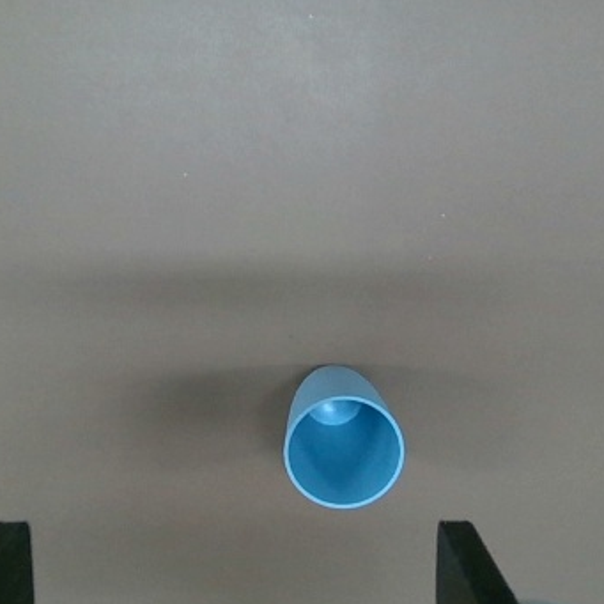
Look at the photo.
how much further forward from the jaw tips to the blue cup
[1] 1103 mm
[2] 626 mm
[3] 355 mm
3
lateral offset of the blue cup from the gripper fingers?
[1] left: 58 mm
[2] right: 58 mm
2
